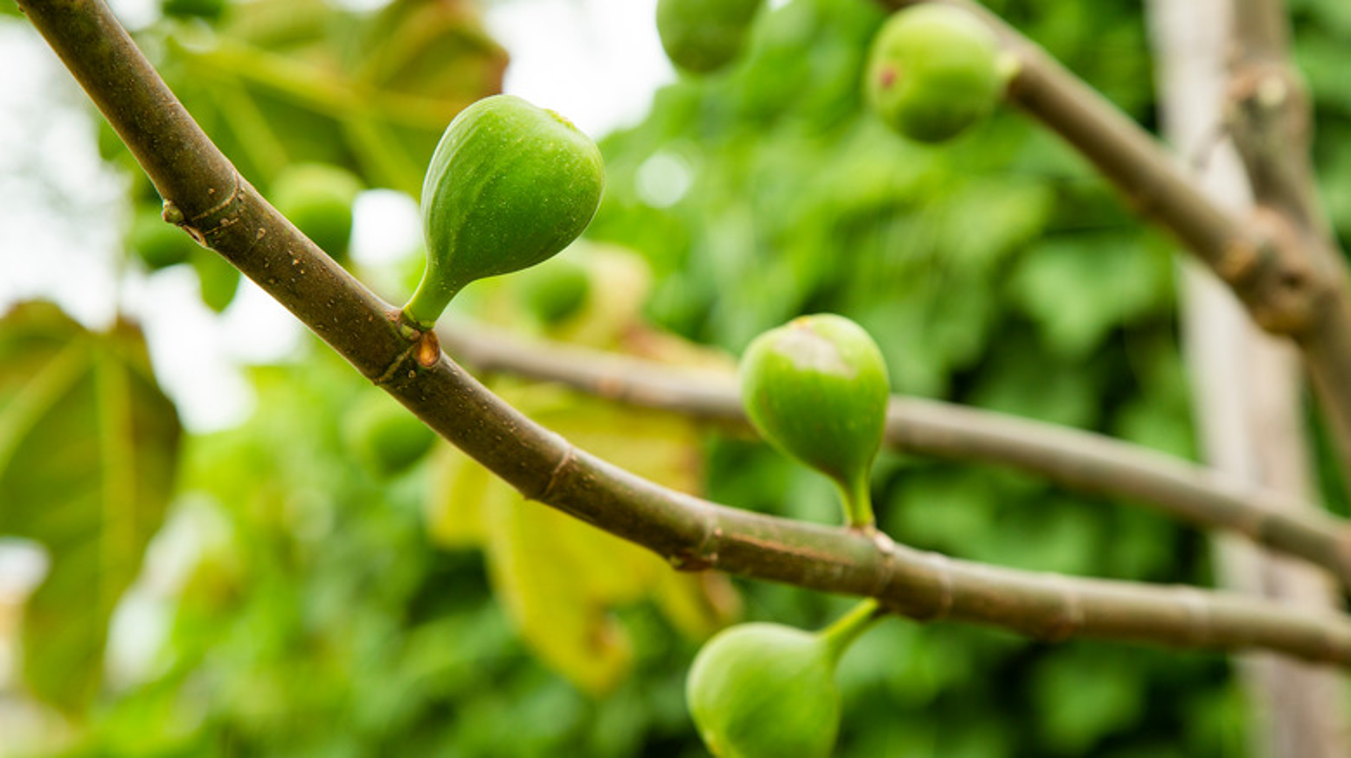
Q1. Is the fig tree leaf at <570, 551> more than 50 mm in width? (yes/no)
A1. Yes

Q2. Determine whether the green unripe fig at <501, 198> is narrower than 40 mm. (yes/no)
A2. Yes

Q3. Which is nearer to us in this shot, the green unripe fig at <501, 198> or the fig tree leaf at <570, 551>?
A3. Closer: the green unripe fig

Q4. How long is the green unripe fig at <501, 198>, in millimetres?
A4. Somewhere around 36 mm.

